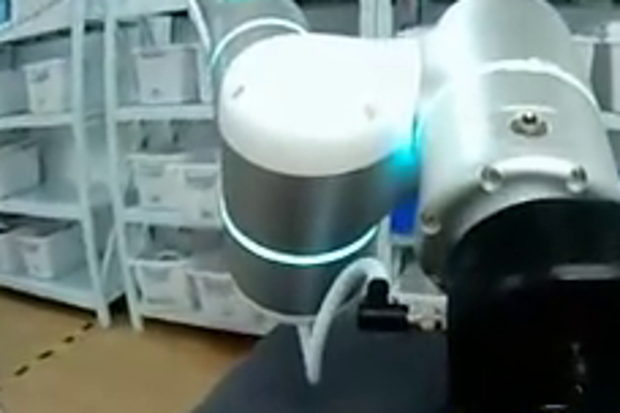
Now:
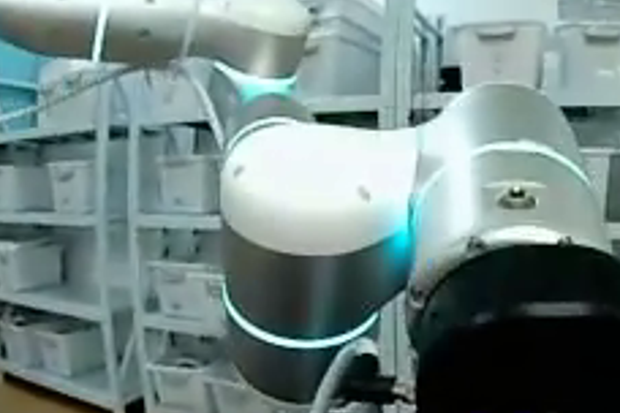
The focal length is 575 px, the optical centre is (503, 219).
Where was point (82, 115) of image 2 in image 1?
[58, 14]
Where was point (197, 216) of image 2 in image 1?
[175, 106]
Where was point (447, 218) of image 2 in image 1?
[456, 141]
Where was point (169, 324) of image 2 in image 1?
[149, 217]
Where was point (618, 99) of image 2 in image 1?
out of view
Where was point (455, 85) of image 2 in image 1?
out of view
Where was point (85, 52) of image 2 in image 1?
out of view
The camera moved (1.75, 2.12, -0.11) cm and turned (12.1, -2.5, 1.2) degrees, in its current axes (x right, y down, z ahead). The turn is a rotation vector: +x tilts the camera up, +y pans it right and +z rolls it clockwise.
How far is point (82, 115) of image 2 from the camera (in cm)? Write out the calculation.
In image 1: (58, 14)
Lens distortion: too large to triangulate
Estimated depth ≈ 213.5 cm
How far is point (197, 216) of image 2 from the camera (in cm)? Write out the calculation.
In image 1: (175, 106)
Lens distortion: too large to triangulate
Estimated depth ≈ 199.2 cm
